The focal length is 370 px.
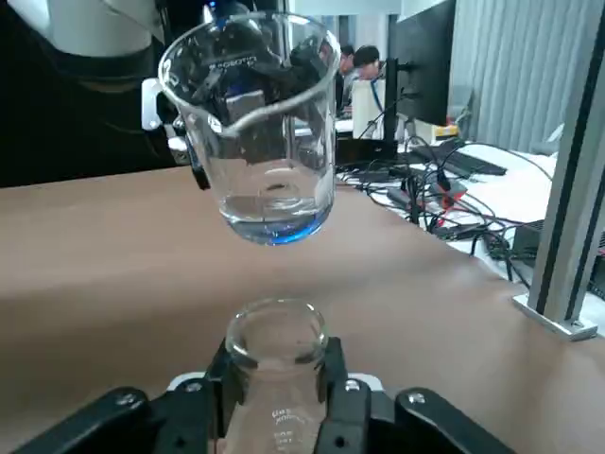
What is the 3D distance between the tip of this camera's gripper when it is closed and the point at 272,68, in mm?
134

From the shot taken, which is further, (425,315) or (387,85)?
(387,85)

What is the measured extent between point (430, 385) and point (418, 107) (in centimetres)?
101.1

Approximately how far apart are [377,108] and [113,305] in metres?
1.340

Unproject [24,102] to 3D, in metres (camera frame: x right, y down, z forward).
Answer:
(-0.879, -0.396, 1.143)

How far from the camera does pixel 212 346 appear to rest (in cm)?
41.7

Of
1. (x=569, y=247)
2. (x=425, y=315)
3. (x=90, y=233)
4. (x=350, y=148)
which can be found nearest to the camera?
(x=569, y=247)

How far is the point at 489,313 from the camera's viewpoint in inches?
17.52

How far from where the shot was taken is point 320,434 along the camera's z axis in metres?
0.080

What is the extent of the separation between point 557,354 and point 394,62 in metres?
1.082

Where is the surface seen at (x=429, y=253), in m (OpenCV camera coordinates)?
(0.207, 0.042, 0.602)

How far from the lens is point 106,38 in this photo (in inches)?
12.61

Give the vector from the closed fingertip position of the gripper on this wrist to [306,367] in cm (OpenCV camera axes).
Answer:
(1.0, -0.5, -2.6)

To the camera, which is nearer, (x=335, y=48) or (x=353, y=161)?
(x=335, y=48)

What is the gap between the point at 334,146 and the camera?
19.9 cm

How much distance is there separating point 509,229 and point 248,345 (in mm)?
670

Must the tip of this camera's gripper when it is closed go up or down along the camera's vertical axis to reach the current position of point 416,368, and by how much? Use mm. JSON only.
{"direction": "down", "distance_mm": 87}

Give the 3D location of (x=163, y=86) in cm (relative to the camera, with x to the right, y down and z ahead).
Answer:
(-6.2, -6.3, 16.2)

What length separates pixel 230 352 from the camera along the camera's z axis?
13.5cm

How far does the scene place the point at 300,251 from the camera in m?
0.641

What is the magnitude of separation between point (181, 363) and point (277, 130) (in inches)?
12.52

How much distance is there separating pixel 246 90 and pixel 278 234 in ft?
0.269

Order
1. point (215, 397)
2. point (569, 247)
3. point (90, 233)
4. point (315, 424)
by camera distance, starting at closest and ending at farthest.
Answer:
1. point (215, 397)
2. point (315, 424)
3. point (569, 247)
4. point (90, 233)

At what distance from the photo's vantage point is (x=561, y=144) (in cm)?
36.7

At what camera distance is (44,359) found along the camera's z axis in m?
0.410

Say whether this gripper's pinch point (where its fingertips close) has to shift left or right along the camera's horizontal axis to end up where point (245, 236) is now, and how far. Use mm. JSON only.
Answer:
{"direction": "left", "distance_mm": 27}

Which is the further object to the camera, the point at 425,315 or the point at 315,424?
the point at 425,315
